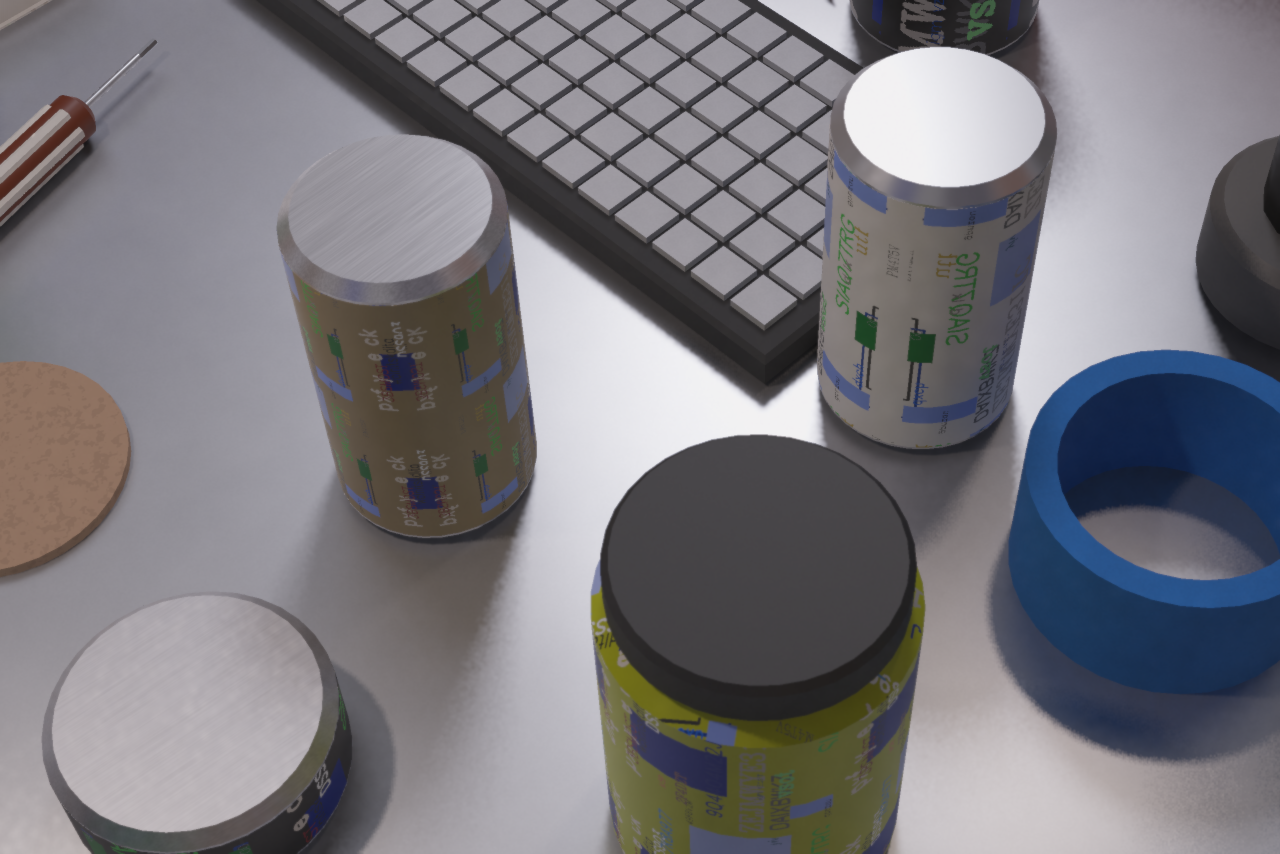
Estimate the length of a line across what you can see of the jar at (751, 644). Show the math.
Physical size ≈ 8.0 cm
Edges: (593, 644), (921, 644)
Size in pixels = 921 - 593 = 328 px
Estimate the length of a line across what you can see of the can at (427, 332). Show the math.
Physical size ≈ 6.4 cm
Edges: (309, 362), (520, 309)
Size in pixels = √((520 - 309)² + (362 - 309)²) = 218 px
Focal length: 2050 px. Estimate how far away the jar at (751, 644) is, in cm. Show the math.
Depth = focal length · physical size / size in pixels = 2050 · 8.0 / 328 = 50.0 cm
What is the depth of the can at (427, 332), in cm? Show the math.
Depth = focal length · physical size / size in pixels = 2050 · 6.4 / 218 = 60.2 cm
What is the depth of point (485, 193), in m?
0.583
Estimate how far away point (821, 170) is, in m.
0.734
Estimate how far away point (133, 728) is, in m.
0.580
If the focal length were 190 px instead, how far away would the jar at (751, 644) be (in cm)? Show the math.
Depth = focal length · physical size / size in pixels = 190 · 8.0 / 328 = 4.6 cm
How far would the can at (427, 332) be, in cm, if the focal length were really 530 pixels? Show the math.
Depth = focal length · physical size / size in pixels = 530 · 6.4 / 218 = 15.6 cm
